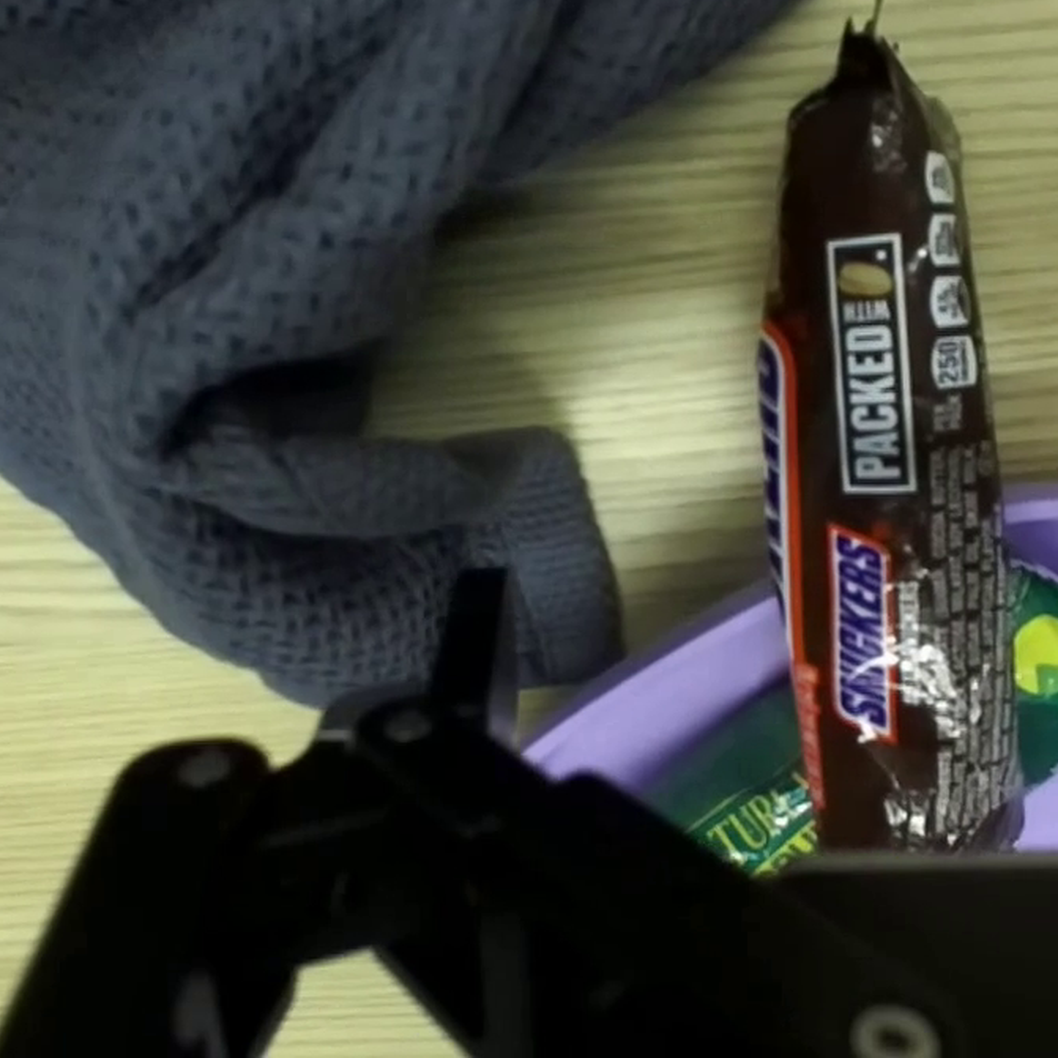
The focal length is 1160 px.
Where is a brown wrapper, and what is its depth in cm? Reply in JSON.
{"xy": [872, 361], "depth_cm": 18.0}
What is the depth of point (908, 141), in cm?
17.1
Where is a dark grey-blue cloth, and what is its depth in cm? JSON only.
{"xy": [144, 130], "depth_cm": 15.2}
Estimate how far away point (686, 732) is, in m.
0.240
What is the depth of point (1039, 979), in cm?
8.5
